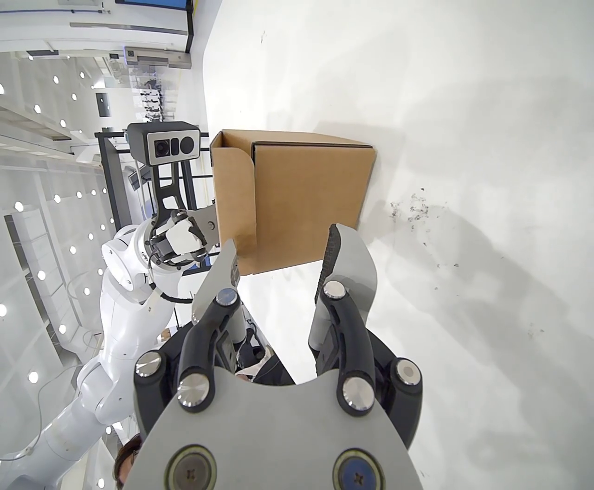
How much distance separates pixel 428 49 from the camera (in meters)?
0.100

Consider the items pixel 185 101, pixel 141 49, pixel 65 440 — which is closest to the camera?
pixel 65 440

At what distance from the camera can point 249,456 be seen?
4.4 cm

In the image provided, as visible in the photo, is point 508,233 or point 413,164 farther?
point 413,164

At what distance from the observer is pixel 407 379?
0.210 ft

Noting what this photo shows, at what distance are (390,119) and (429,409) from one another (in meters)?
0.179

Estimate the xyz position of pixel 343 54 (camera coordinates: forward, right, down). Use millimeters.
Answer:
(149, 40, -124)

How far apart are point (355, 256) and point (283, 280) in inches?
8.55

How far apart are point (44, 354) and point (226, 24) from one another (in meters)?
5.526

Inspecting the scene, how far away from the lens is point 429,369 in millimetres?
126

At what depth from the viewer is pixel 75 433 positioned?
0.334 m

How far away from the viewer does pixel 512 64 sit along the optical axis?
73 mm

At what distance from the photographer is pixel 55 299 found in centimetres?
388.0

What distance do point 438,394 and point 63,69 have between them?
6.023 metres

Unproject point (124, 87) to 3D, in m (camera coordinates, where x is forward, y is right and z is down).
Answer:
(3.841, -2.872, -2.581)

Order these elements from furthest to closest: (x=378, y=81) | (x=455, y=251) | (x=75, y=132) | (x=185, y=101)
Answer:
(x=75, y=132) > (x=185, y=101) > (x=378, y=81) > (x=455, y=251)

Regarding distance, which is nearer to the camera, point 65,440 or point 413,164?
point 413,164

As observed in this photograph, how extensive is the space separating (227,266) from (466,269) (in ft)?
0.378

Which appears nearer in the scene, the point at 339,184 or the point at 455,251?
the point at 455,251

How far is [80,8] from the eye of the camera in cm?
206.9

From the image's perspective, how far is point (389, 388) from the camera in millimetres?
65

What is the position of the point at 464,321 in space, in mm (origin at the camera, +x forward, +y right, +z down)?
(105, 90, 45)

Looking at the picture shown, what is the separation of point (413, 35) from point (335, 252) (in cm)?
11.7
